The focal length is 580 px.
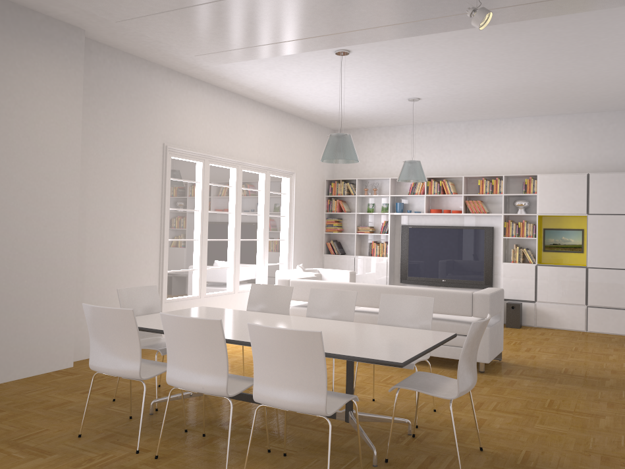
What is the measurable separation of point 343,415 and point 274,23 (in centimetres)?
340

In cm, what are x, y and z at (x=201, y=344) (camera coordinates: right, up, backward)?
(-67, -66, -352)

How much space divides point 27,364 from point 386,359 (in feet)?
12.6

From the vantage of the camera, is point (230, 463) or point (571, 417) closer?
point (230, 463)

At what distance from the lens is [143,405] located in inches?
151

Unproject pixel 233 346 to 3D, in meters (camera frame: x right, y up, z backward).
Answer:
(-0.99, -1.39, -7.32)

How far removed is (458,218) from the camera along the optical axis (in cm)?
1043

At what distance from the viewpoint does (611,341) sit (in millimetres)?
8405

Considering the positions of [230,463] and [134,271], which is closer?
[230,463]

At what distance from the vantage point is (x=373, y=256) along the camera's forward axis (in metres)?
10.9

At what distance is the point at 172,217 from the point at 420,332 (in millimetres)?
4286

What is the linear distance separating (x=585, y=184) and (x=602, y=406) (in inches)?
195

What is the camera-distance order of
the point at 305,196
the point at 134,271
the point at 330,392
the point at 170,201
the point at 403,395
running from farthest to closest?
the point at 305,196 → the point at 170,201 → the point at 134,271 → the point at 403,395 → the point at 330,392

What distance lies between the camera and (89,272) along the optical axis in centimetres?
639

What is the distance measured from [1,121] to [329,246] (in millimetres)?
7012

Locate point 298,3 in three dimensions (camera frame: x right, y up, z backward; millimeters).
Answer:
(-119, 1898, -4742)

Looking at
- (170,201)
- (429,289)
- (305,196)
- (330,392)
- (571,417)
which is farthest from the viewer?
(305,196)

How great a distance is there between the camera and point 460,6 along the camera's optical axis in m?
4.73

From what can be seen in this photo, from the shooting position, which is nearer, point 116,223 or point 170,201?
point 116,223

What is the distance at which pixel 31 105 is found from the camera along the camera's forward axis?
5.49 metres

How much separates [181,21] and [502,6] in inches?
109

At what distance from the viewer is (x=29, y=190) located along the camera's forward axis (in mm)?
5507

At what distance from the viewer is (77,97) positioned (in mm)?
5954
